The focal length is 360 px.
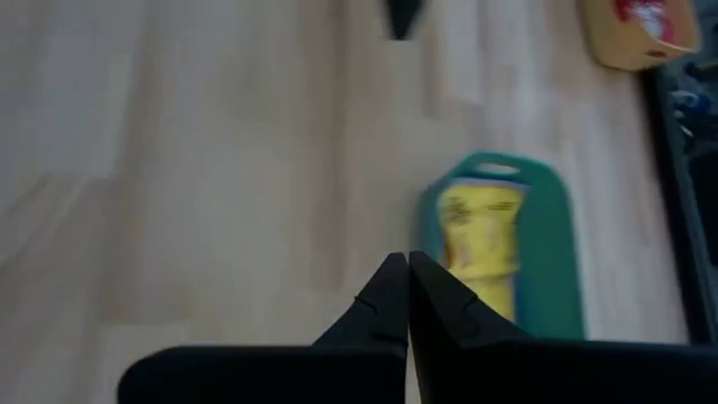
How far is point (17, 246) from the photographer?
183 millimetres

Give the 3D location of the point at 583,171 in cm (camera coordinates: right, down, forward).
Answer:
(22.5, -3.4, 37.0)

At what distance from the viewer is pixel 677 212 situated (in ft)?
1.324

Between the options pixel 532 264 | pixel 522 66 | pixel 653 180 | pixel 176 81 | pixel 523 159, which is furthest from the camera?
pixel 653 180

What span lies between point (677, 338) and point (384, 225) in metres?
0.348

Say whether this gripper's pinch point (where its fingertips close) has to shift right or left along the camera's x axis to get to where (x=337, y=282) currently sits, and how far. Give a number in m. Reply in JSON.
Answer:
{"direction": "left", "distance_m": 0.028}

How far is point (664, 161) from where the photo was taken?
1.373 ft

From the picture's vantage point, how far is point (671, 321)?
375 mm

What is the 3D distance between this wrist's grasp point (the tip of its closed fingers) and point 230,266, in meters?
0.144

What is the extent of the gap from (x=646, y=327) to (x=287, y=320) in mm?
357

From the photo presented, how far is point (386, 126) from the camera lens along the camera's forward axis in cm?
28.6

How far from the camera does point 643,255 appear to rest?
14.94 inches

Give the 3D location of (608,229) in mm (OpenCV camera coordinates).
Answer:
(248, 25, 366)

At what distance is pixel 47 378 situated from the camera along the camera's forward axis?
17.7cm

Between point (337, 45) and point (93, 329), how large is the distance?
0.796 ft

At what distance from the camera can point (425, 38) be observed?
32.1 cm

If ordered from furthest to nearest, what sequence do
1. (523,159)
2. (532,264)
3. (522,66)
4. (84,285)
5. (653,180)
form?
(653,180) > (522,66) > (532,264) > (523,159) > (84,285)

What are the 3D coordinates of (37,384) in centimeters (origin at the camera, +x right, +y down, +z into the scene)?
(-15.7, 8.7, 17.5)

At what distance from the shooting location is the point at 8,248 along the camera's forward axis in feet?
0.594

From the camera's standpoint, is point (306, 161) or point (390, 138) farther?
point (390, 138)

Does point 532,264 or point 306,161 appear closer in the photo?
point 306,161

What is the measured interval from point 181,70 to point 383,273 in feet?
0.703

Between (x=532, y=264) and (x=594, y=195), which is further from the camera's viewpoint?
(x=594, y=195)

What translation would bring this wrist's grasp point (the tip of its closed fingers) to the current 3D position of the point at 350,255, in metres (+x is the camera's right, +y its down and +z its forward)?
(-0.019, 0.016, 0.143)

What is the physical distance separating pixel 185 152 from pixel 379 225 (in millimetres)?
137

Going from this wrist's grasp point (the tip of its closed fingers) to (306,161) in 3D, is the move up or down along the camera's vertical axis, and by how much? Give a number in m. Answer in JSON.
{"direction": "up", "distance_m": 0.049}

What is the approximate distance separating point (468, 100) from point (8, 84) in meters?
0.315
